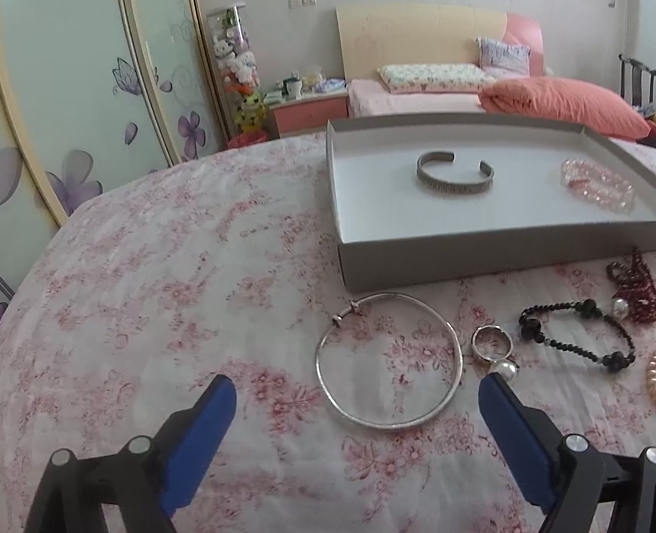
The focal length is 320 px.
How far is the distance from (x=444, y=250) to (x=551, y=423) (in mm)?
102

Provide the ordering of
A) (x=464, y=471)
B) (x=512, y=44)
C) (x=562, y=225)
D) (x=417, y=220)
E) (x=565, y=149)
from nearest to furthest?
(x=464, y=471) → (x=562, y=225) → (x=417, y=220) → (x=565, y=149) → (x=512, y=44)

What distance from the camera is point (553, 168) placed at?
251 millimetres

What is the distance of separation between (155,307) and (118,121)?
3.949 feet

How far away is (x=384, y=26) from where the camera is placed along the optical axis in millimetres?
1613

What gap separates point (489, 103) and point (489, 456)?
158.0cm

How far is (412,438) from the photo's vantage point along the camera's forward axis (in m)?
0.113

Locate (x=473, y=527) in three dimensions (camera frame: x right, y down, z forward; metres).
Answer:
(0.052, 0.096, 0.079)

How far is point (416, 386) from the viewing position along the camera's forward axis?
5.05 inches

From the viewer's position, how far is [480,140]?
0.984 feet

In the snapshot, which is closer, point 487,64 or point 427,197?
point 427,197

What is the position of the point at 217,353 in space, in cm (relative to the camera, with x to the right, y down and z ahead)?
(-6.0, 4.5, 15.9)

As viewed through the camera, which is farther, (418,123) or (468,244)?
(418,123)

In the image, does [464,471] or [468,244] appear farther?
[468,244]

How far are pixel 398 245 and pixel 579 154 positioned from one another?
31.8 cm

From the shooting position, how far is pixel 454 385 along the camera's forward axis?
0.125m

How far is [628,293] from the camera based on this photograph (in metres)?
0.129

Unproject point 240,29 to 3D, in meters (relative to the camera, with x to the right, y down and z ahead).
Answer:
(-0.572, -1.454, 1.511)

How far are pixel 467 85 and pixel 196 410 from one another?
6.360 feet

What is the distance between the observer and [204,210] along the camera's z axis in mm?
278

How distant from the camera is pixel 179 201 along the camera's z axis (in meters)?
0.306

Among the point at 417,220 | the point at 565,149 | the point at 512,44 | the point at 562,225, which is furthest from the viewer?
the point at 512,44

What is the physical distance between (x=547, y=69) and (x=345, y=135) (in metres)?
2.527
